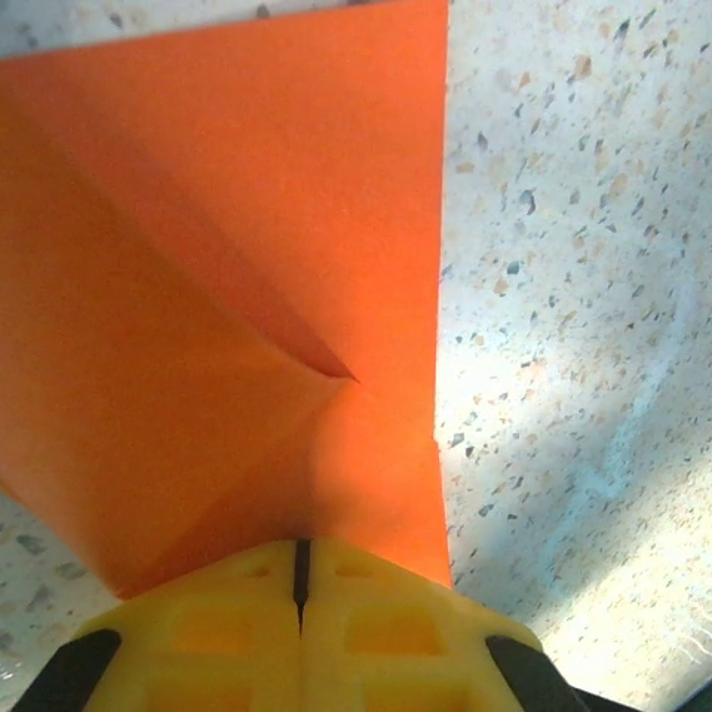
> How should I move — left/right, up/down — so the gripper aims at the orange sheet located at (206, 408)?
11 millimetres to the left / 36 millimetres up
